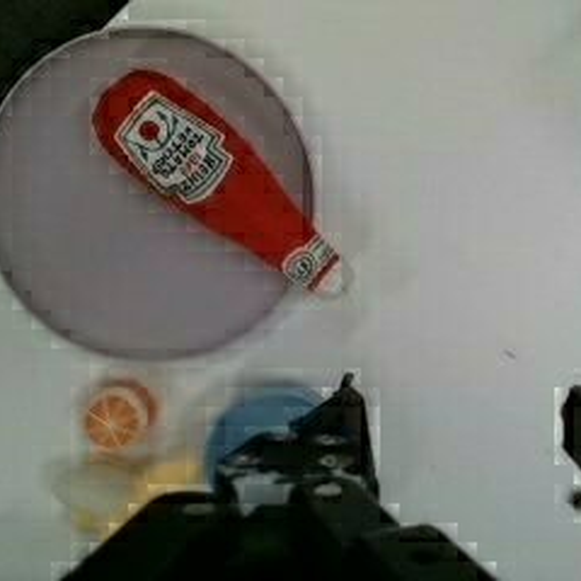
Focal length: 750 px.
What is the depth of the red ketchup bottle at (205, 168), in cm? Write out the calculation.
Physical span ≈ 21.6 cm
Opposite edges: (107, 89), (347, 281)
Span in pixels = sqrt((347 - 107)^2 + (281 - 89)^2) = 307 px
Distance = focal length * physical span / span in pixels = 750 * 21.6 / 307 = 52.8 cm
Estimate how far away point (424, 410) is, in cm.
56.4
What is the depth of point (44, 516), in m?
0.55
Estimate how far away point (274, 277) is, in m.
0.56
